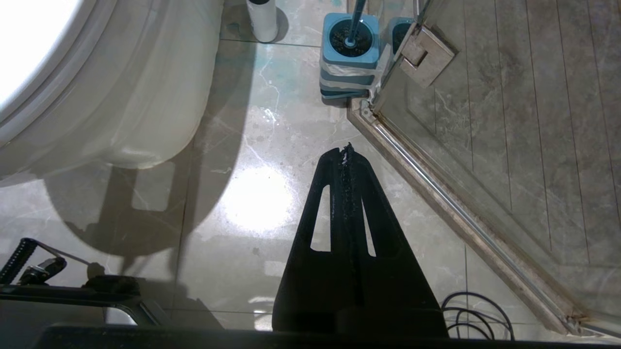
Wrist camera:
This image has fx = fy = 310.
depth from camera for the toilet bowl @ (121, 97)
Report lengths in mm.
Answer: 370
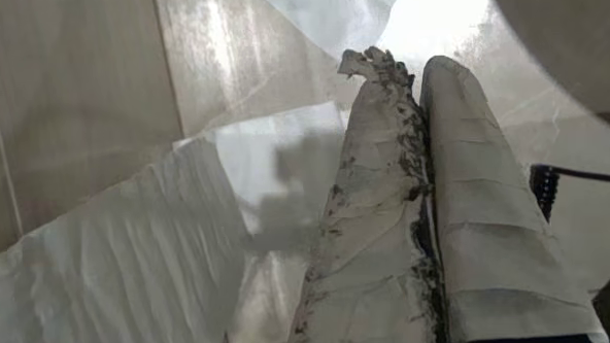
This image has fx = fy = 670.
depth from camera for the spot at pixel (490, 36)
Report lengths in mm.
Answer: 657
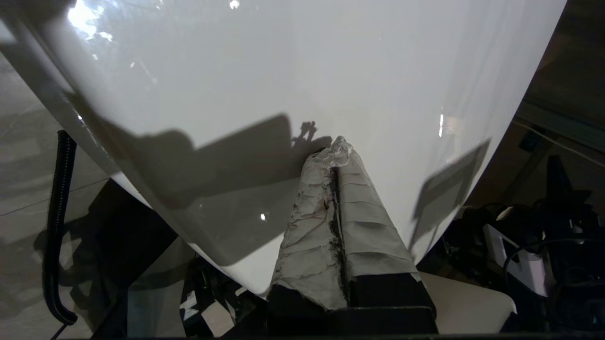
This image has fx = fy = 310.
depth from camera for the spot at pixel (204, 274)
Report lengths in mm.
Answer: 629
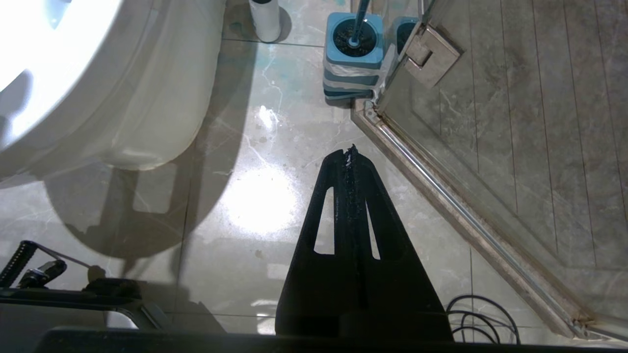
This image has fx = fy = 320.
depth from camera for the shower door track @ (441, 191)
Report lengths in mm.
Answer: 629
